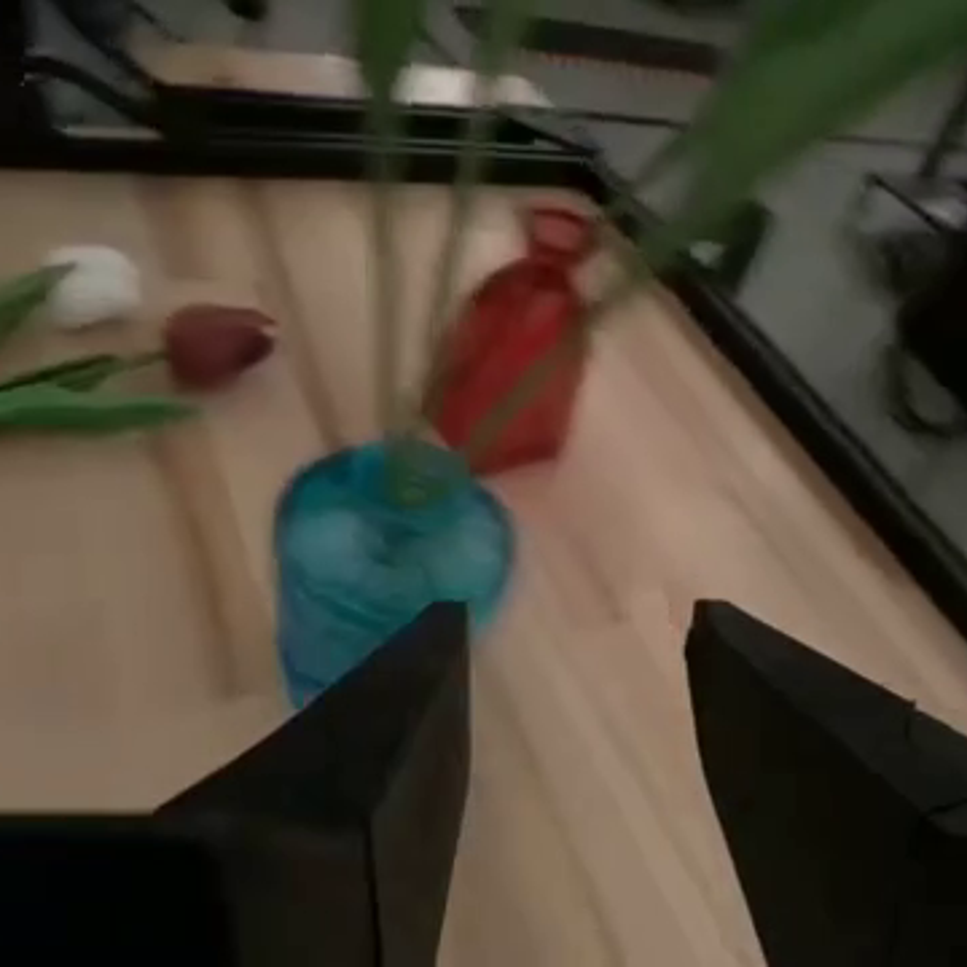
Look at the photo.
### How far must you still advance to be level with the red vase at pixel column 511, row 363? [inches] Tell me briefly.
Looks like 9.8 inches.

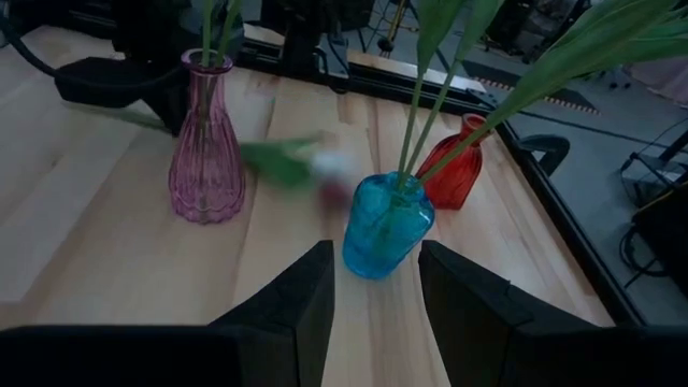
### How far must you still advance to be level with the blue vase at pixel column 387, row 227? [inches] Tell me briefly.
Looks like 6.0 inches.

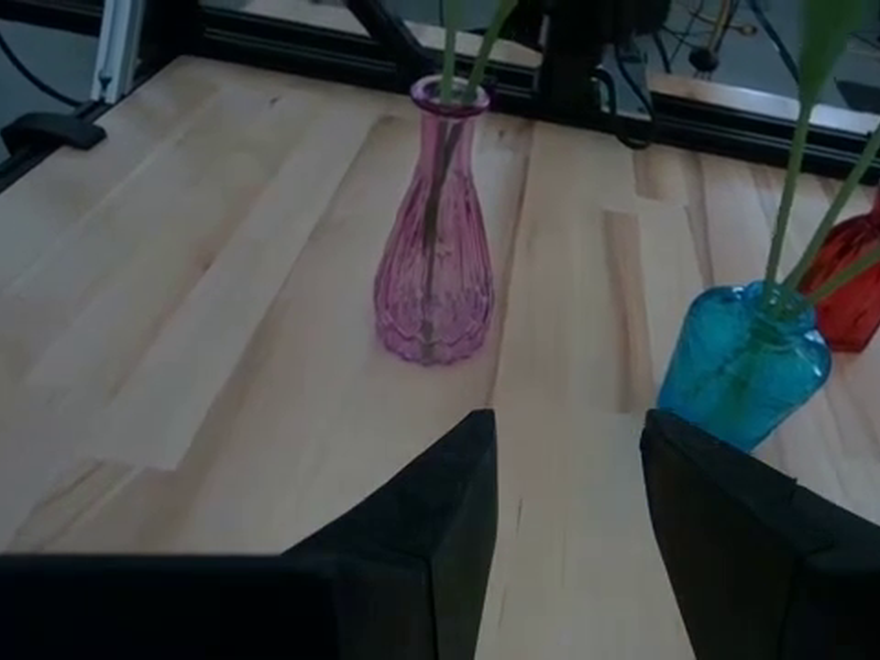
### How far must you still advance to be level with the blue vase at pixel column 745, row 367? [inches] Tell me briefly.
Looks like 5.8 inches.

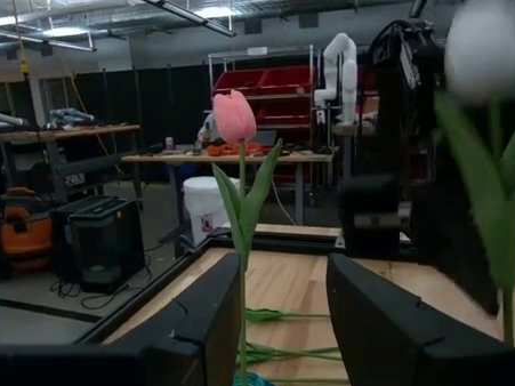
### How far must you still advance to be level with the pink tulip at pixel column 235, row 114? [inches] Tell me briefly.
Looks like 8.4 inches.

